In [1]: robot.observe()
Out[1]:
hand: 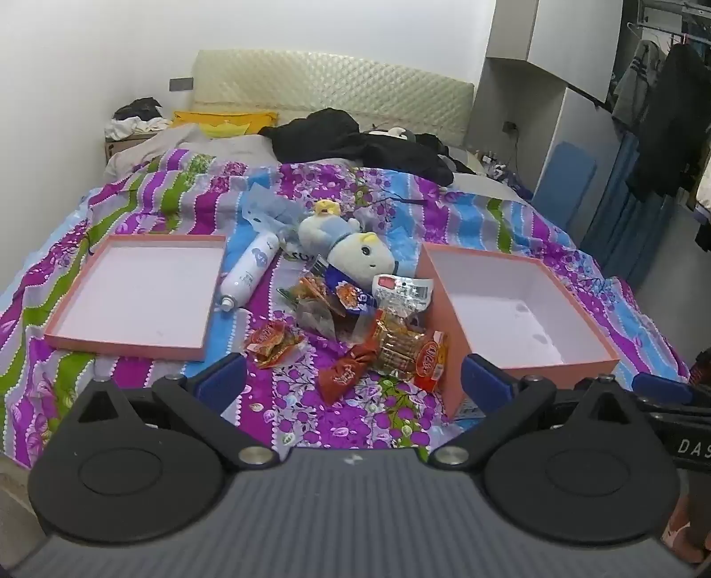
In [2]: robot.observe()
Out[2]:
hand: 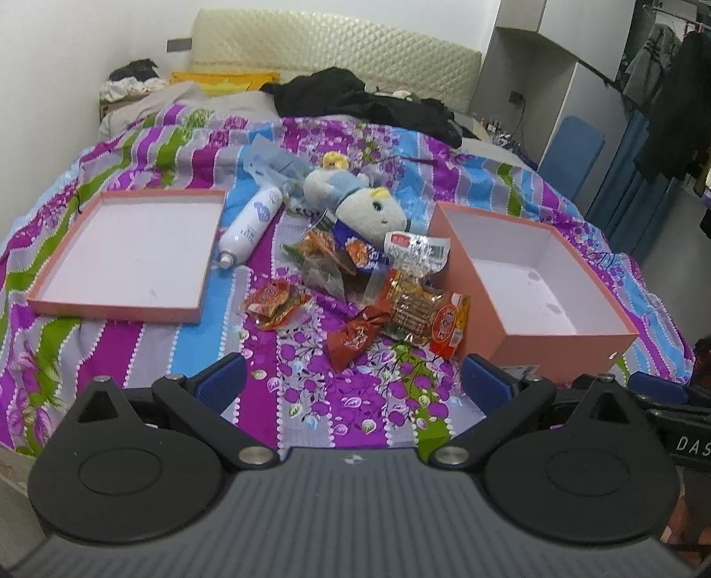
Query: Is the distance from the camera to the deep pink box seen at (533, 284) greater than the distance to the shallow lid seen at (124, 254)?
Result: yes
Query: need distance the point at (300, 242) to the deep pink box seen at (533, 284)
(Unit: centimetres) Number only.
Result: 50.2
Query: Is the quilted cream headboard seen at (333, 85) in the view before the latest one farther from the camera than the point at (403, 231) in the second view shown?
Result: yes
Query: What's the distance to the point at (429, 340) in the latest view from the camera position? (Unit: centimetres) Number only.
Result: 47.6
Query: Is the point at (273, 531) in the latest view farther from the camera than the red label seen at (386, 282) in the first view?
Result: no
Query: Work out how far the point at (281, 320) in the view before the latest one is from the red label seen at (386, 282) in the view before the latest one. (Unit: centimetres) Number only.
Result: 20.0
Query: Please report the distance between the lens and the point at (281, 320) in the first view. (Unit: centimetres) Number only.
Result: 57.3
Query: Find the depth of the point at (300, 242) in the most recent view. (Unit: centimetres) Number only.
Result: 58.3
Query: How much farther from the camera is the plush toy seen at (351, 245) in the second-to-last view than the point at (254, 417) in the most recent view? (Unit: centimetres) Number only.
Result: 30.9
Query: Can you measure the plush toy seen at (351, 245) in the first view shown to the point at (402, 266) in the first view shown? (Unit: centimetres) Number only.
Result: 11.3
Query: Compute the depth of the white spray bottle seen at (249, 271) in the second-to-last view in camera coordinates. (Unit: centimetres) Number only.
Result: 59.9
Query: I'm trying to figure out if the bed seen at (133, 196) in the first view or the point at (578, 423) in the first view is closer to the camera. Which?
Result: point at (578, 423) in the first view
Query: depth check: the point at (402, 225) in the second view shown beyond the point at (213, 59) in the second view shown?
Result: no
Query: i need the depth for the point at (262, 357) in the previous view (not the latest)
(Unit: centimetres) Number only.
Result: 49.4
